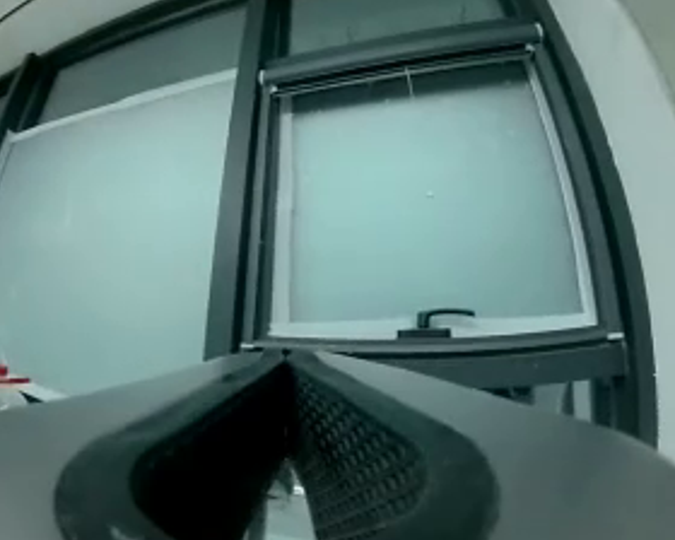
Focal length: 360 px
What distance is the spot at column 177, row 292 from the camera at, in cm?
approximately 100.8 centimetres
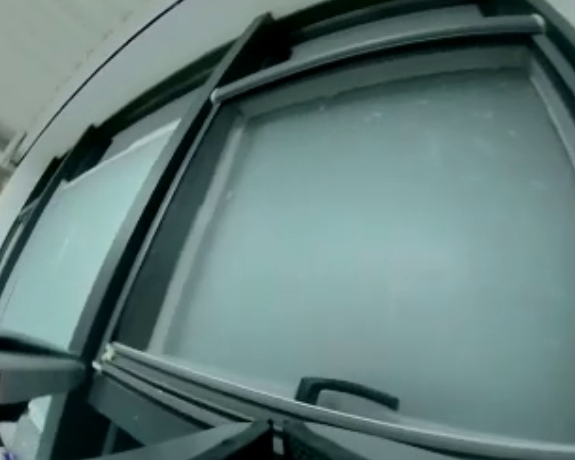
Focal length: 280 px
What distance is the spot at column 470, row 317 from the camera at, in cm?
approximately 31.4 centimetres
